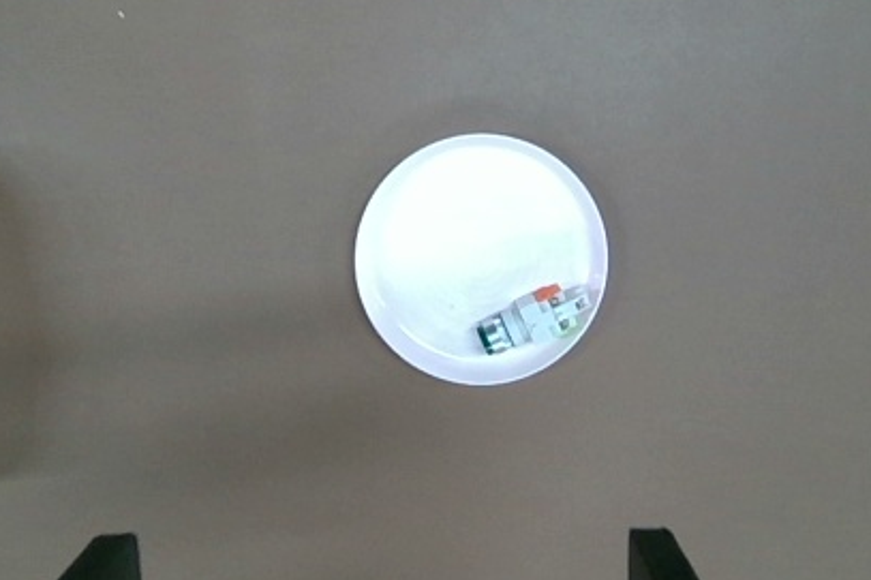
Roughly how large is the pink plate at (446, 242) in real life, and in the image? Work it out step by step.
True span ≈ 18.6 cm
Edge pixels: (392, 349), (570, 170)
Apparent span = √((570 - 392)² + (349 - 170)²) = 252 px
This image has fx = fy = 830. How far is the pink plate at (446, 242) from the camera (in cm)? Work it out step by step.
Depth = focal length · true span / apparent span = 830 · 18.6 / 252 = 61.3 cm
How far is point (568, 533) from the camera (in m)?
0.64
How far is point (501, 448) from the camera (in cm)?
63.8
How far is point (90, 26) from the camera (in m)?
0.61
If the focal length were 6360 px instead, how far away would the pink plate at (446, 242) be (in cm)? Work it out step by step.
Depth = focal length · true span / apparent span = 6360 · 18.6 / 252 = 469.4 cm
